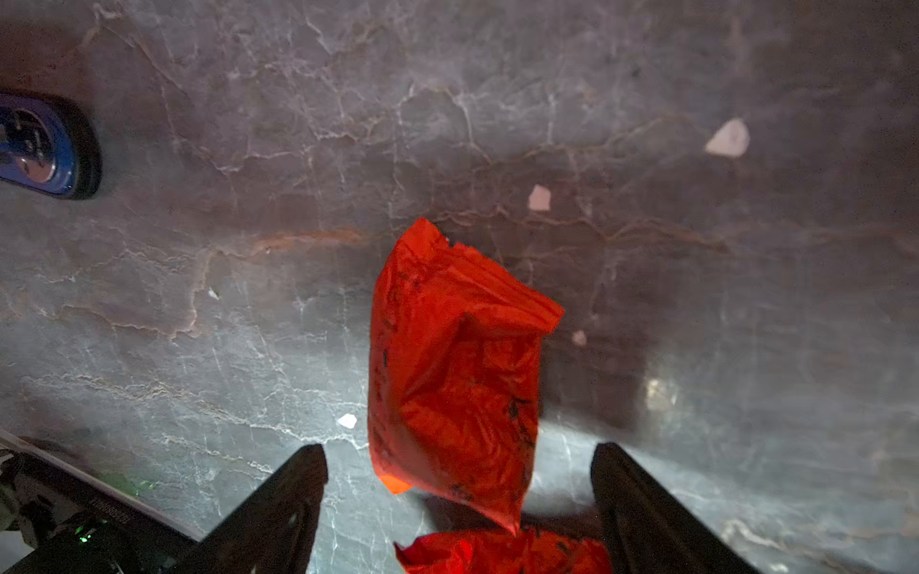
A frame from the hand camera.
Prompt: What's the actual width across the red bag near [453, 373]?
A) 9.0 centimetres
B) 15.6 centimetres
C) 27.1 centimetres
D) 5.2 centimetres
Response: D

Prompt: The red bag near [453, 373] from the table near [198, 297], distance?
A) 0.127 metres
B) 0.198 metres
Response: A

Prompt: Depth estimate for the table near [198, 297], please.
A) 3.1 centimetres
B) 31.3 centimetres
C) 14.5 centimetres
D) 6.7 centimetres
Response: C

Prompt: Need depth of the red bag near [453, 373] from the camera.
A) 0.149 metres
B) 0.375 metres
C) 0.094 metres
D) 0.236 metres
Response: C

